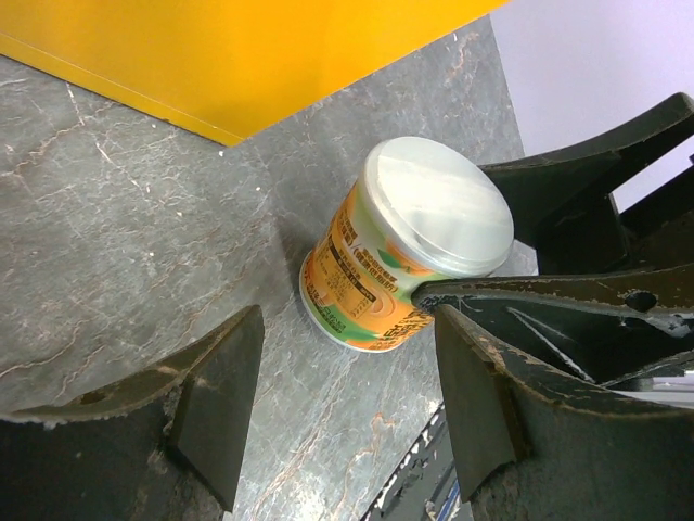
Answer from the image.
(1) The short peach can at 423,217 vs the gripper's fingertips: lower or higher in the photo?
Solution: In the photo, the short peach can at 423,217 appears higher than the gripper's fingertips.
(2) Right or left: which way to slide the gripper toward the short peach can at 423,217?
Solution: Hmm, right.
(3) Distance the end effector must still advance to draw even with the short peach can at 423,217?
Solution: The short peach can at 423,217 is 39 millimeters ahead.
